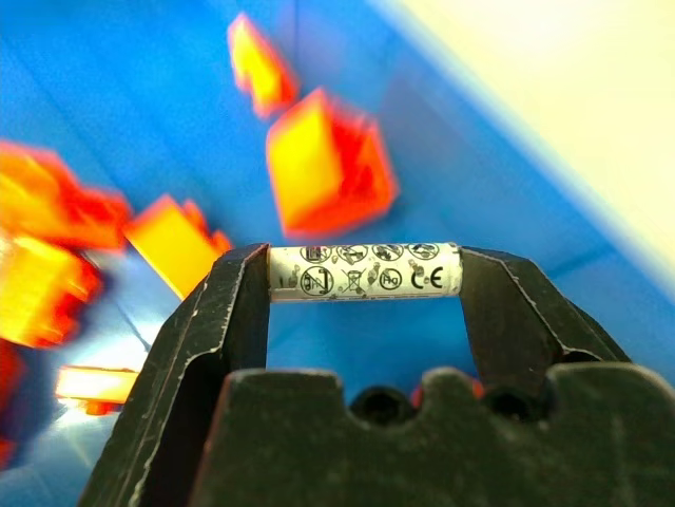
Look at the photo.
battery pixel = [364, 270]
